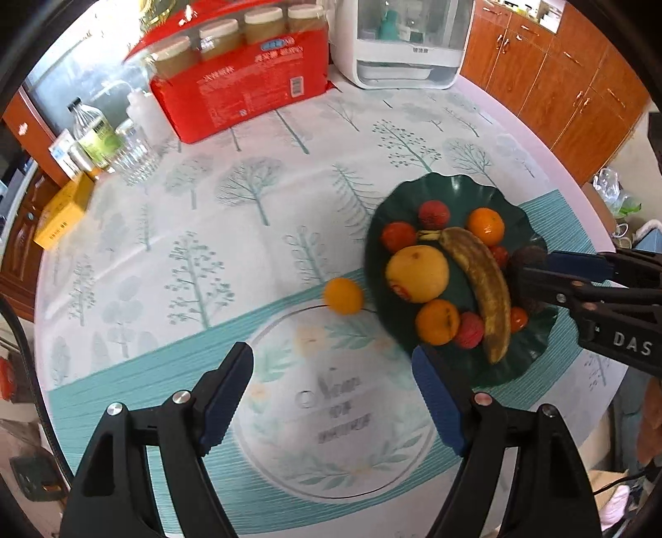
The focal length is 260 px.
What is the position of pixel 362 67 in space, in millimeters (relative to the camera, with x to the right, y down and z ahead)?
(60, -387, 339)

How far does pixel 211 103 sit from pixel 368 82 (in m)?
0.291

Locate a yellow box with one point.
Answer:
[62, 215]

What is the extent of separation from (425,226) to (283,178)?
18.4 centimetres

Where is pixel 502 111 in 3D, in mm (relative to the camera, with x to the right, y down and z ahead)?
(399, -388, 385)

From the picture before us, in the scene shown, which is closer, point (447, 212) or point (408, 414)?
point (408, 414)

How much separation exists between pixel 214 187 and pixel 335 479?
37.3 centimetres

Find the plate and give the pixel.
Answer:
(413, 194)

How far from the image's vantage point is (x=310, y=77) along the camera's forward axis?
0.330 m

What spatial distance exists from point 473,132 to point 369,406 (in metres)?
0.457

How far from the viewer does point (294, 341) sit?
23.4 centimetres

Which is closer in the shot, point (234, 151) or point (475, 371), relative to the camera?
point (475, 371)

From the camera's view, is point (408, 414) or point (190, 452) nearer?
point (190, 452)

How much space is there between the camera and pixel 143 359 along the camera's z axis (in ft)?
0.740

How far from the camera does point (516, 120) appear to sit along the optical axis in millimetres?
378

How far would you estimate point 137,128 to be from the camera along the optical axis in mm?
301

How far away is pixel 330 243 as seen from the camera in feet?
0.884

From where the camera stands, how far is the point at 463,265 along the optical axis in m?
0.225

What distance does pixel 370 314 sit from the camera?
24.1 cm
